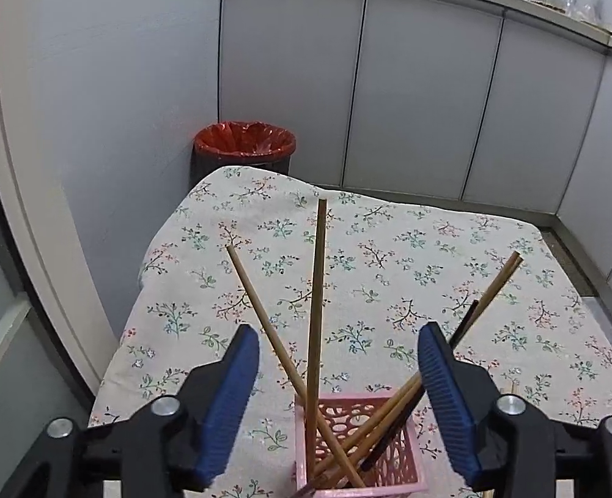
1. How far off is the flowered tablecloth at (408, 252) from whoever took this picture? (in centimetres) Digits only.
52
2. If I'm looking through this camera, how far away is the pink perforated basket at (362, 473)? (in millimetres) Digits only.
239
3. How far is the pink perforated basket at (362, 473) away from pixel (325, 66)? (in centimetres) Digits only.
97
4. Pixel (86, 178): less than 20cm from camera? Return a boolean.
False
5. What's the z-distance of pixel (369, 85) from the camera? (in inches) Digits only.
38
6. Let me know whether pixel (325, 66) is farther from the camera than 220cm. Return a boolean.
False
